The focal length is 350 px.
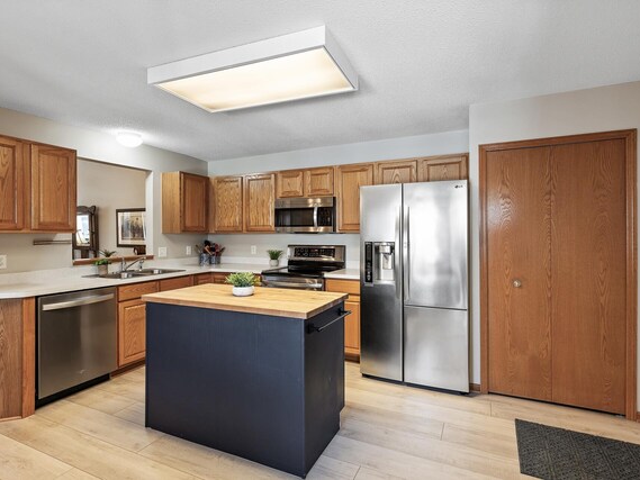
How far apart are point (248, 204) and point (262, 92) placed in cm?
240

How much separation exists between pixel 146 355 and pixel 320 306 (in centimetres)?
134

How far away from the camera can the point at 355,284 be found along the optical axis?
3.67 m

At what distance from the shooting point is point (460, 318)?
297 centimetres

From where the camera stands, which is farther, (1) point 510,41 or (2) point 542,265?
(2) point 542,265

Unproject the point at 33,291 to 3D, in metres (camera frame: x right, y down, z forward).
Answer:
(-2.20, 0.40, 2.67)

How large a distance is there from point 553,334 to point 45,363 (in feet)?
13.3

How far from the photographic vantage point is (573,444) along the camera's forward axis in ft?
7.35

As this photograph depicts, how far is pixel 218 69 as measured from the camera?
2.13 meters

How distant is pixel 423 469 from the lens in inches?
79.0

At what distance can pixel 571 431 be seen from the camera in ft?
7.87

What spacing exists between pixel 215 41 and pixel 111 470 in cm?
256

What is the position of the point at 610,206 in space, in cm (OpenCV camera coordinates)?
(221, -26, 262)

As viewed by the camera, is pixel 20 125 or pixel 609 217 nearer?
pixel 609 217

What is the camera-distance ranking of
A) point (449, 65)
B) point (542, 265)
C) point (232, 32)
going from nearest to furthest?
point (232, 32), point (449, 65), point (542, 265)

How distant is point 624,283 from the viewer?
2568 mm

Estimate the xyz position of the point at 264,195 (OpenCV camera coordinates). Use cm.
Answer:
(-73, -60, 461)

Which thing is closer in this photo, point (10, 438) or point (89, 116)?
point (10, 438)

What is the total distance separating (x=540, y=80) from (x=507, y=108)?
382mm

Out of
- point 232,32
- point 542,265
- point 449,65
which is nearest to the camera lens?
point 232,32

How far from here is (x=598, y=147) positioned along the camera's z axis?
8.69ft

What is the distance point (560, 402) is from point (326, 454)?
1.97 meters

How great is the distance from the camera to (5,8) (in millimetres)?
1729
